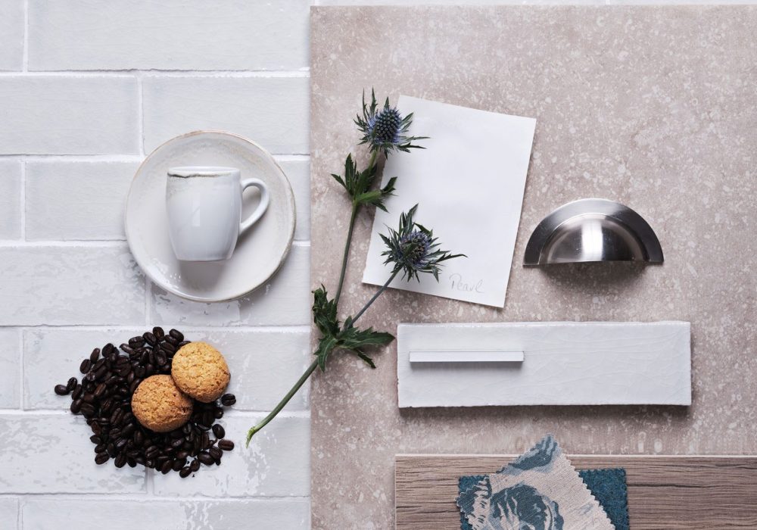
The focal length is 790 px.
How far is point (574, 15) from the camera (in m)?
0.580
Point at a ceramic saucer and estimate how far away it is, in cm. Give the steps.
Position in the image: (250, 244)
Opposite edges: (138, 170), (280, 266)
Span in pixels = √((280 − 138)² + (266 − 170)²) = 171 px
Physical span ≈ 12.6 cm
Depth = focal length × physical span / span in pixels = 790 × 12.6 / 171 = 58.2 cm
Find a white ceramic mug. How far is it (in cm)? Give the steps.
Position in the image: (208, 210)
Opposite edges: (184, 260), (230, 167)
Span in pixels = √((230 − 184)² + (260 − 167)²) = 104 px
Physical span ≈ 7.1 cm
Depth = focal length × physical span / span in pixels = 790 × 7.1 / 104 = 53.9 cm
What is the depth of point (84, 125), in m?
0.589
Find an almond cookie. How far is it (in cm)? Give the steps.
Position in the image: (160, 404)
Opposite edges: (136, 389), (187, 421)
Span in pixels = √((187 − 136)² + (421 − 389)²) = 60 px
Physical span ≈ 4.3 cm
Depth = focal length × physical span / span in pixels = 790 × 4.3 / 60 = 56.6 cm
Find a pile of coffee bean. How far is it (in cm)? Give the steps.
Position in the image: (121, 421)
Opposite edges: (83, 360), (216, 465)
Span in pixels = √((216 − 83)² + (465 − 360)²) = 169 px
Physical span ≈ 12.5 cm
Depth = focal length × physical span / span in pixels = 790 × 12.5 / 169 = 58.4 cm
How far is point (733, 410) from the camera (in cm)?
58.6
